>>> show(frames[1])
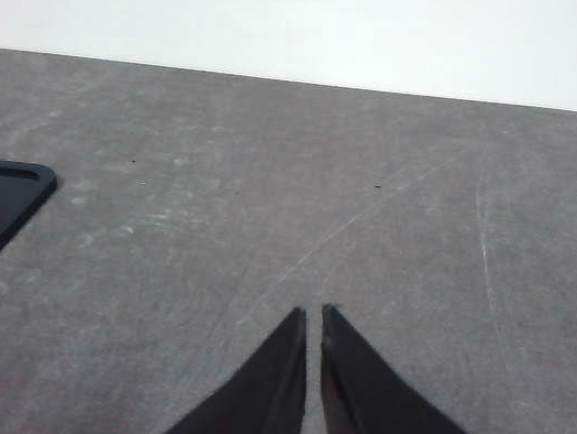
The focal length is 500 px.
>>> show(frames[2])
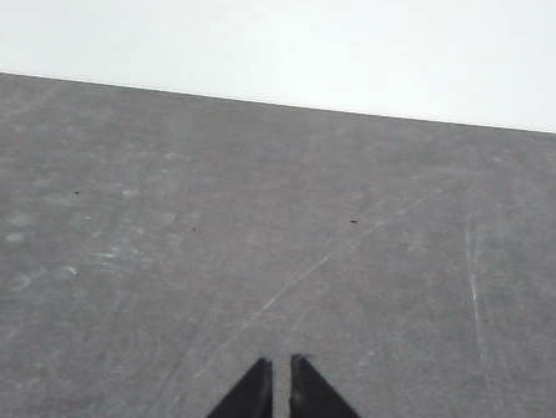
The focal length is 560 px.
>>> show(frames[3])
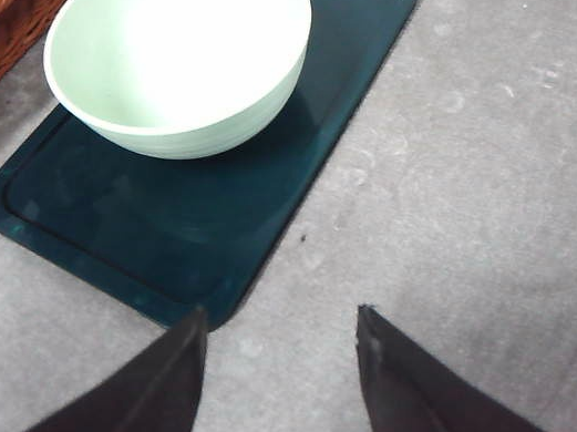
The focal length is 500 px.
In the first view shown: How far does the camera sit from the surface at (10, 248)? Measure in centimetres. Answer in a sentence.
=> The depth is 34.4 centimeters.
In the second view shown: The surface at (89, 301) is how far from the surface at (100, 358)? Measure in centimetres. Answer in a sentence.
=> It's about 5.1 centimeters.
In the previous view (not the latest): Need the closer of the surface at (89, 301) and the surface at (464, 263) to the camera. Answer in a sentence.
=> The surface at (89, 301) sits closer.
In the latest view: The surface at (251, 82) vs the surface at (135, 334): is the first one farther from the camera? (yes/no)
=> Yes
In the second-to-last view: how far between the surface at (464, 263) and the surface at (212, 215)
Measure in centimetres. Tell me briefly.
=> Looks like 19.8 centimeters.
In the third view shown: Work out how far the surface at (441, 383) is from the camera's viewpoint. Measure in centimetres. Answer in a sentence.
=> The depth is 8.7 centimeters.
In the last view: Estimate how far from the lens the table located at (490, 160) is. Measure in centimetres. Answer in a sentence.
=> I'd say 26.4 centimeters.
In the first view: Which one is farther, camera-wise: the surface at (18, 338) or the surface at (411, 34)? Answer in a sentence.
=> The surface at (411, 34) sits farther back.
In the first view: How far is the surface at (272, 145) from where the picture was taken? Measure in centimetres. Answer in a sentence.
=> It's 51.5 centimeters away.
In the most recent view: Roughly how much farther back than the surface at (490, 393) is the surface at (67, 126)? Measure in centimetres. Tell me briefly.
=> Around 8.4 centimeters deeper.
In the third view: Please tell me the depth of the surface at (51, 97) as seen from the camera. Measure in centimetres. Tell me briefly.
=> Estimated at 31.5 centimeters.
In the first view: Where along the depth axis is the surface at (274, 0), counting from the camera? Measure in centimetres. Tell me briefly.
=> Roughly 64.3 centimeters.
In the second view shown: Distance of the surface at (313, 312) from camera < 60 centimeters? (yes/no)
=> Yes
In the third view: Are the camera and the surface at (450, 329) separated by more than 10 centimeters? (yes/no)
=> Yes
